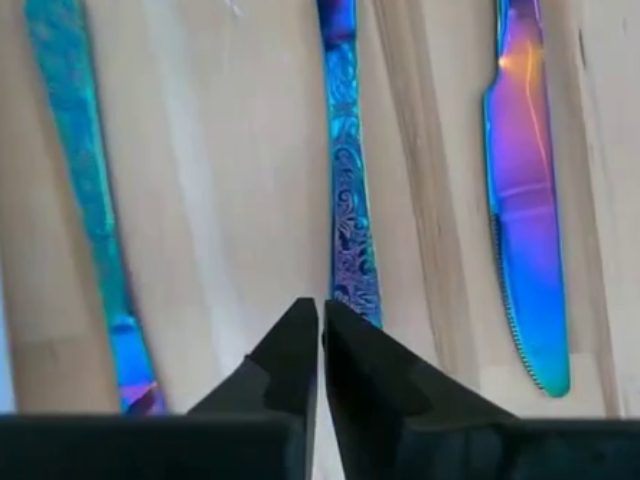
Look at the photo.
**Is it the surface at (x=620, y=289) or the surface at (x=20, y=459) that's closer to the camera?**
the surface at (x=20, y=459)

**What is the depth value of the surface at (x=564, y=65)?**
15.2 centimetres

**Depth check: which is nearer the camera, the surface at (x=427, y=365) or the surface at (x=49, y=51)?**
the surface at (x=427, y=365)

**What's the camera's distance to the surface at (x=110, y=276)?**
15.4 centimetres

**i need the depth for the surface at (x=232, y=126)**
15.2 centimetres

